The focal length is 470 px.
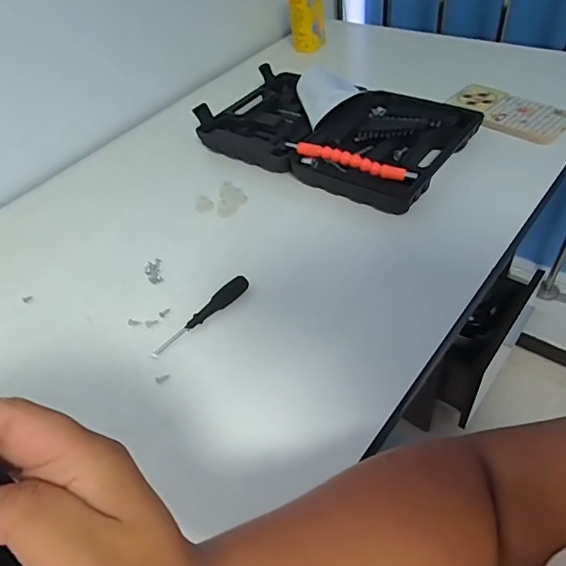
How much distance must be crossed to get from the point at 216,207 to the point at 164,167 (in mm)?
131

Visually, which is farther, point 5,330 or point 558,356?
point 558,356

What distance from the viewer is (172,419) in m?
0.404

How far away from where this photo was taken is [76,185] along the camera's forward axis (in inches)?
27.08

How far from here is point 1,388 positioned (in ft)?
1.418

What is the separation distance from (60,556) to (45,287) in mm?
443

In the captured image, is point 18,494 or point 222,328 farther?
point 222,328

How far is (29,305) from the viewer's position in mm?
520

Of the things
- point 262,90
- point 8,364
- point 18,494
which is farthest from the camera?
point 262,90

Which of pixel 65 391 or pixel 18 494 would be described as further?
pixel 65 391

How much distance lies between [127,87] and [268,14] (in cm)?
56.2

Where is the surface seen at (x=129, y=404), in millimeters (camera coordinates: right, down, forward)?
(-137, 109, 417)

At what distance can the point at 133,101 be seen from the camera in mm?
1414

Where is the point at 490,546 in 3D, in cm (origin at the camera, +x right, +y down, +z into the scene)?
(11.4, 14.4, 25.5)

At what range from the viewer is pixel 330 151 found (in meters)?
0.574

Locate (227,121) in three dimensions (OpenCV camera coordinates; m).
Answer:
(-0.084, -0.243, 0.702)

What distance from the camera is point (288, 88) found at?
0.788 metres

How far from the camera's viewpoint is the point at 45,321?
1.635ft

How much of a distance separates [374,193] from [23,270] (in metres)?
0.426

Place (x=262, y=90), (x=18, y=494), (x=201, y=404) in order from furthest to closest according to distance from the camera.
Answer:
1. (x=262, y=90)
2. (x=201, y=404)
3. (x=18, y=494)

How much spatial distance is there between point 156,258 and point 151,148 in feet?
0.801

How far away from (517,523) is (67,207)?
2.069 feet

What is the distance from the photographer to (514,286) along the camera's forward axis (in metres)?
1.066
